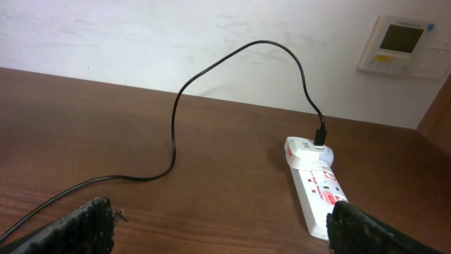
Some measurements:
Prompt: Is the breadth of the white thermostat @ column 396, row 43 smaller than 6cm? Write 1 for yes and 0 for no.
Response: 0

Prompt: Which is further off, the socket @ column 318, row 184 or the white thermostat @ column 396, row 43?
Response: white thermostat

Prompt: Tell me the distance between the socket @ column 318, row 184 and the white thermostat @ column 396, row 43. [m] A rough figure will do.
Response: 0.43

